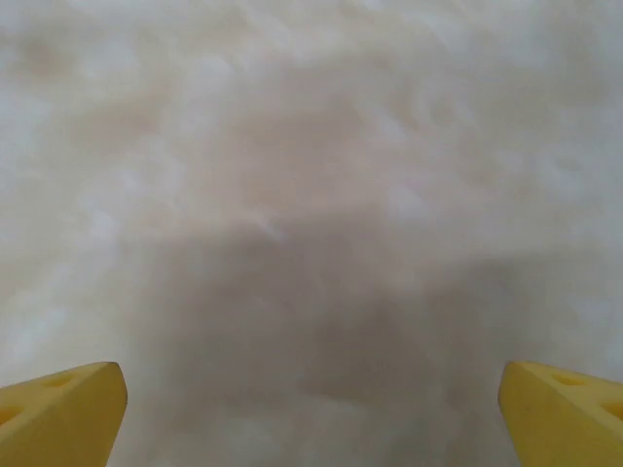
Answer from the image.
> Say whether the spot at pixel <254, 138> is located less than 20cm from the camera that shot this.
yes
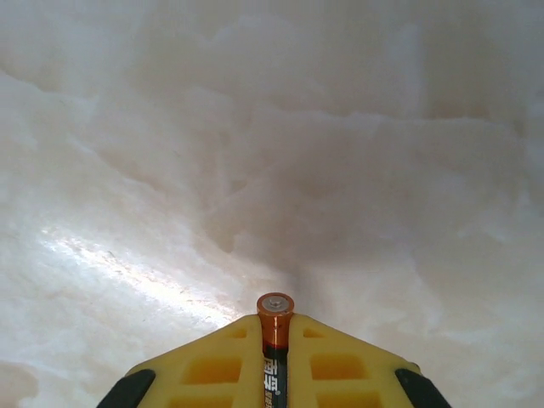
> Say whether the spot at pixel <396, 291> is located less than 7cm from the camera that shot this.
no
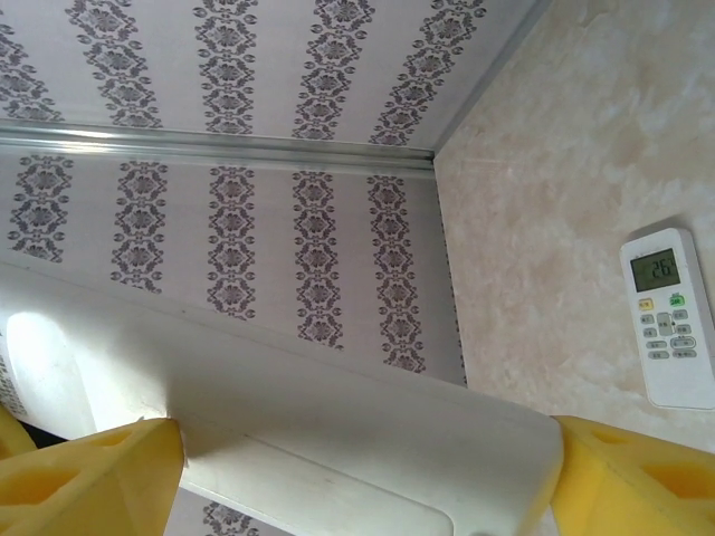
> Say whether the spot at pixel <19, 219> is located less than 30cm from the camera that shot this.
no
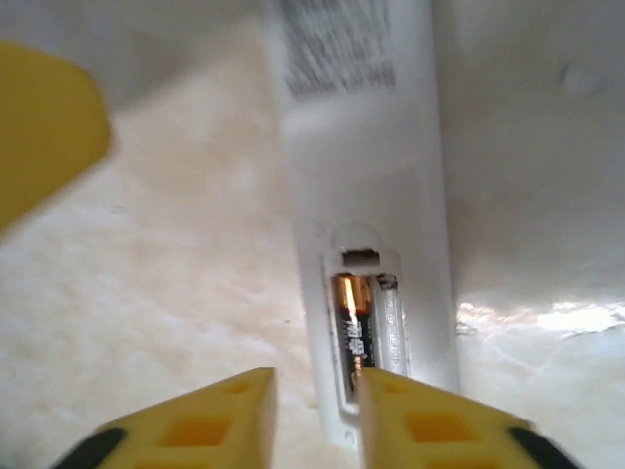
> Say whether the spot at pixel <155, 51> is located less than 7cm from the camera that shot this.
no
